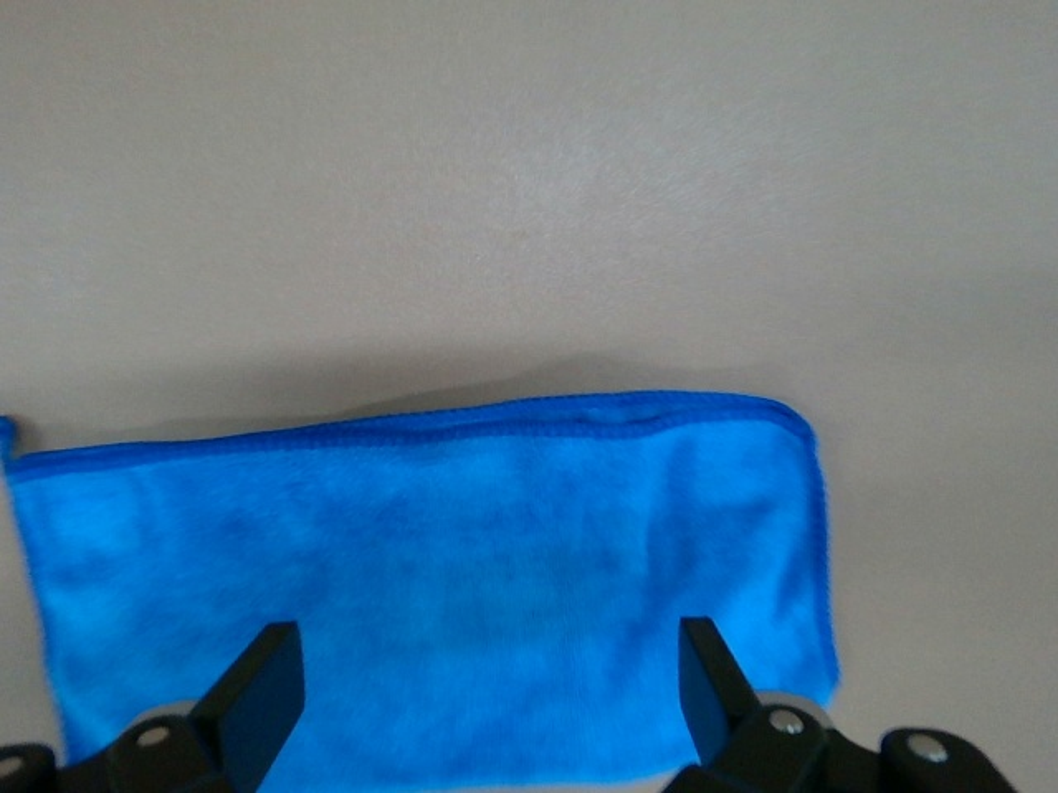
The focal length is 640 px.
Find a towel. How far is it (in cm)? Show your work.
Position in the image: (432, 562)
Endpoints: (44, 641), (829, 567)
Apparent size = sqrt((829 - 44)**2 + (641 - 567)**2) = 788 px
Real size ~ 28.9 cm
Depth = focal length * real size / apparent size = 640 * 28.9 / 788 = 23.5 cm
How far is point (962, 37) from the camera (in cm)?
21.5
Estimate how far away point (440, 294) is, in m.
0.222
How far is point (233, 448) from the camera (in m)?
0.220
